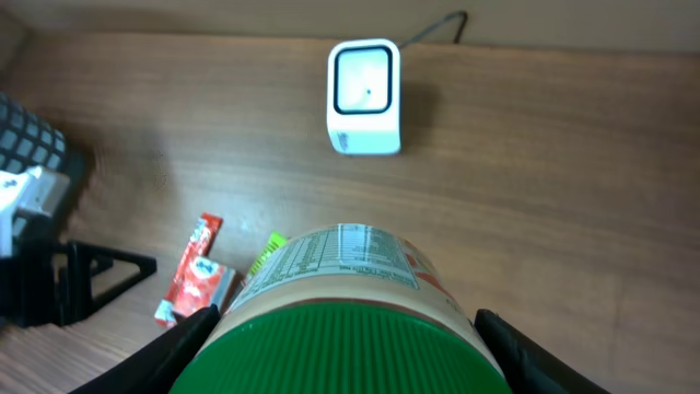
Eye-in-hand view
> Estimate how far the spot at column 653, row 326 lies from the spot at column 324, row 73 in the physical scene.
My estimate is 50.1 centimeters.
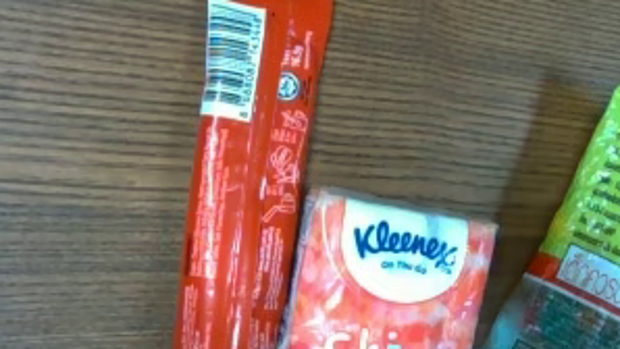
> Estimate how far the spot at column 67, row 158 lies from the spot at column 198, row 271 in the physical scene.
My estimate is 4.5 centimeters.
